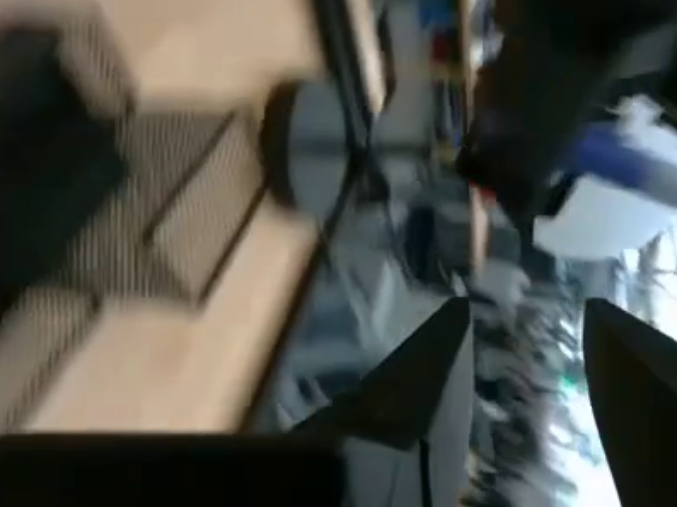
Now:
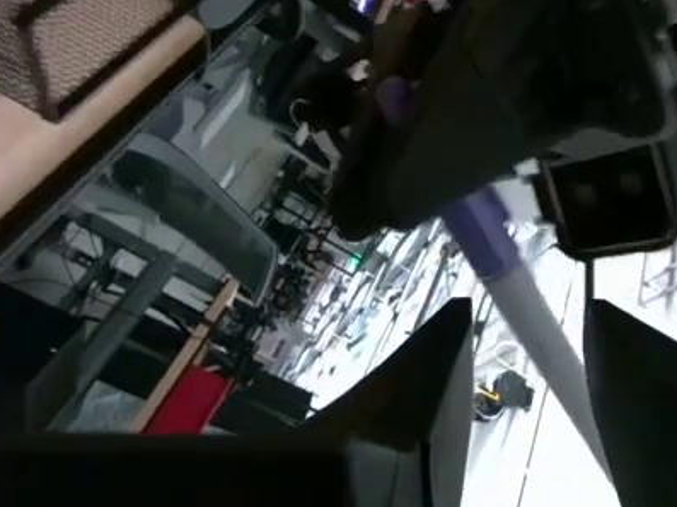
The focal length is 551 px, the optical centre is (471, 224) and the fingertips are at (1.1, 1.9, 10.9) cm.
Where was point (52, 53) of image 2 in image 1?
[179, 249]
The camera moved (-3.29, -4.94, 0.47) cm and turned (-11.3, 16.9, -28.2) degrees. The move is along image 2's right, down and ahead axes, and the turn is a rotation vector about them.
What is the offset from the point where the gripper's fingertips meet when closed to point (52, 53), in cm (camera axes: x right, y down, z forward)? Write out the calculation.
Same point in image 1: (179, 249)
Lens distortion: small
Without the rotation = (179, 249) rotated by (11.3, -16.9, 28.2) degrees = (-27, -95)
Parallax in y = -95 - 53 = -148 px
Pixels from centre = -95 - 224 = -319 px
Depth = (focal length * move down - pixels from centre * move ahead) / parallax = (551 * (-4.94) - (-319) * 0.47) / (-148) = (-2721.94 - (-149.93)) / (-148) = -2572.01 / (-148) = 17.4 cm
Right of the camera ≈ -13.5 cm
Down from the camera ≈ -5.5 cm
Offset = (right, down, depth) - fingertips = (-13.5, -5.5, 17.4) - (1.1, 1.9, 10.9) = (-14.6, -7.4, 6.5) cm
Between the fingers? no
